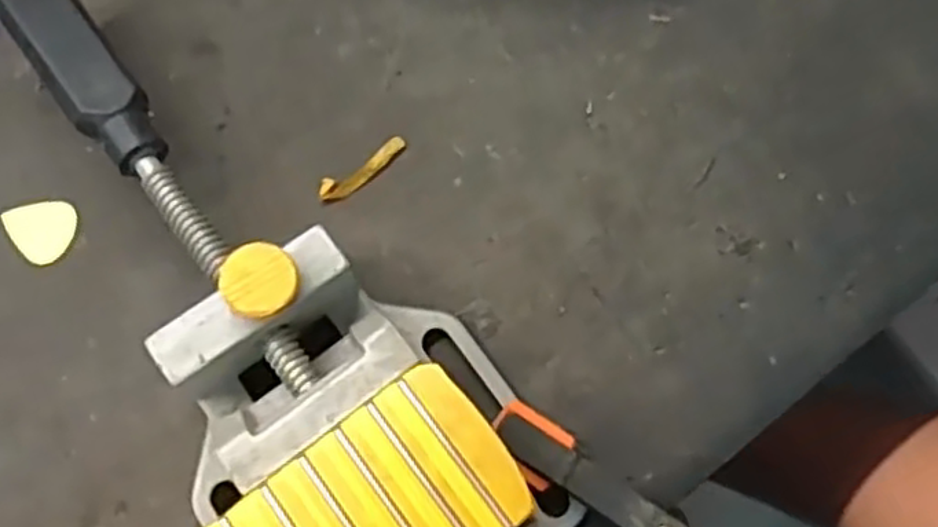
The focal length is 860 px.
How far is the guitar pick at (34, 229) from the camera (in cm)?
33.6
